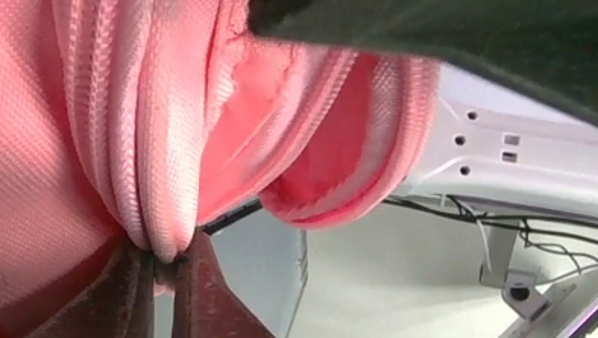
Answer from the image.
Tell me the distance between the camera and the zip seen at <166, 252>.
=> approx. 11.8 centimeters
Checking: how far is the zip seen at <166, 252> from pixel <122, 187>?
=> approx. 1.5 centimeters
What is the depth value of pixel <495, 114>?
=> approx. 42.1 centimeters
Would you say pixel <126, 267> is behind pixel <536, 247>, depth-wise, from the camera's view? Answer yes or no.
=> no
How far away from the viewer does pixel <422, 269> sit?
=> approx. 120.4 centimeters
